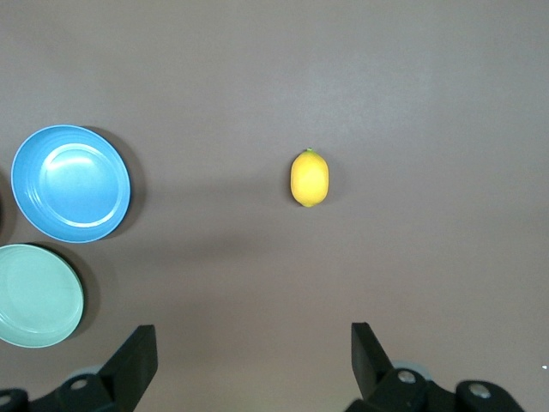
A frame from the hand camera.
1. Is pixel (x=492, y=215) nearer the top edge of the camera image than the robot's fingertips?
yes
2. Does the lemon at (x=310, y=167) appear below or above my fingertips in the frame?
above
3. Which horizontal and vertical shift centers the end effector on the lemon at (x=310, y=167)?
2.5 inches to the right, 3.1 inches up
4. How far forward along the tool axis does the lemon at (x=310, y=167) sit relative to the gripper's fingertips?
13.4 inches
